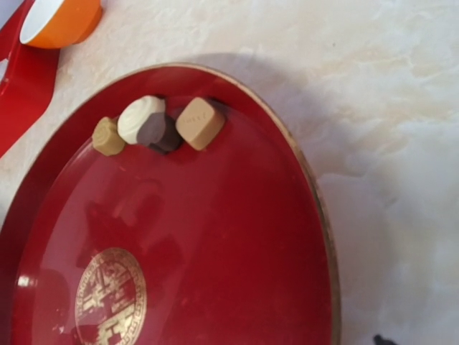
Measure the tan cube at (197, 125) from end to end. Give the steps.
Actual size ~ 2.4 cm
Endpoints: (185, 140), (213, 107)
Size in pixels = sqrt((213 - 185)**2 + (140 - 107)**2) = 43 px
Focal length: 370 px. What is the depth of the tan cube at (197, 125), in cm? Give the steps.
Depth = focal length * actual size / size in pixels = 370 * 2.4 / 43 = 20.7 cm
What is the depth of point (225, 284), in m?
0.168
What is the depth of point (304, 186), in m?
0.156
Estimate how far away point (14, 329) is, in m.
0.266
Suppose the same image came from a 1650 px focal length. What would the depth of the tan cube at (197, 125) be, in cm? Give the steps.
Depth = focal length * actual size / size in pixels = 1650 * 2.4 / 43 = 92.1 cm
